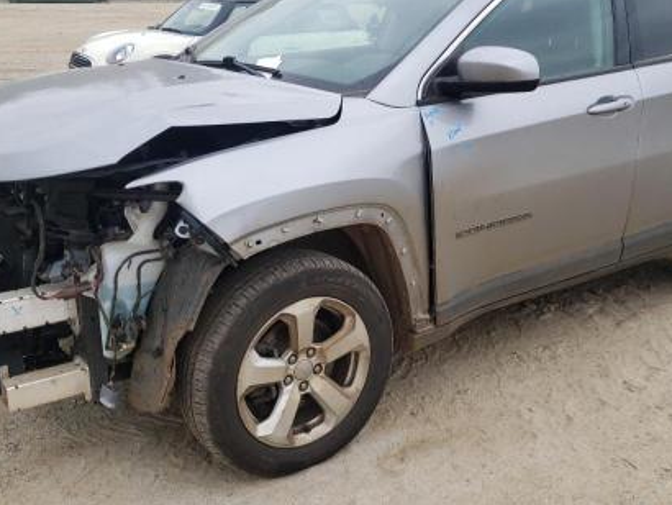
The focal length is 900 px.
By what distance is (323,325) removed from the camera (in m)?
3.33

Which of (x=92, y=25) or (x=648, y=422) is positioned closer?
(x=648, y=422)

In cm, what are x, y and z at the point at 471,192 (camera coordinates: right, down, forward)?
(52, -23, 343)

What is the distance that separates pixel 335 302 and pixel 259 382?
1.25 feet

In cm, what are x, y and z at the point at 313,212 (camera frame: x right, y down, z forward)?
(-7, -14, 305)

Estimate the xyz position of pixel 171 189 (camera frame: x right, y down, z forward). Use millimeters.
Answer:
(-524, -201, 2879)

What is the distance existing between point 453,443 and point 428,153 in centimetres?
115

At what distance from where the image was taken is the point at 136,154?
2.94 meters

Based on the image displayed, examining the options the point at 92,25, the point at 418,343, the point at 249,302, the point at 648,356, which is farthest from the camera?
the point at 92,25

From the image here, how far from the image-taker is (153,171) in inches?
115

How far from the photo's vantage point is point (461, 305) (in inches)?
142

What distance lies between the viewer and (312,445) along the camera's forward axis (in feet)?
10.8

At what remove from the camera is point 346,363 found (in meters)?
3.39

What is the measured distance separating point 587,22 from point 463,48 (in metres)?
0.80

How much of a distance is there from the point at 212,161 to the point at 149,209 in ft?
0.88

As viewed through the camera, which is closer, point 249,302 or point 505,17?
point 249,302

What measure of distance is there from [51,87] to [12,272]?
2.56ft

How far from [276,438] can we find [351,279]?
2.03 ft

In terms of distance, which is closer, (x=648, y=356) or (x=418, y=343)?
(x=418, y=343)

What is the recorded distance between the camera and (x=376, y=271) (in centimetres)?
344

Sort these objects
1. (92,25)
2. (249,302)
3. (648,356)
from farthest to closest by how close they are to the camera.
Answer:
(92,25) → (648,356) → (249,302)

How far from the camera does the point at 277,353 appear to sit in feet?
10.5

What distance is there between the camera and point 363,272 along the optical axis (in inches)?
134
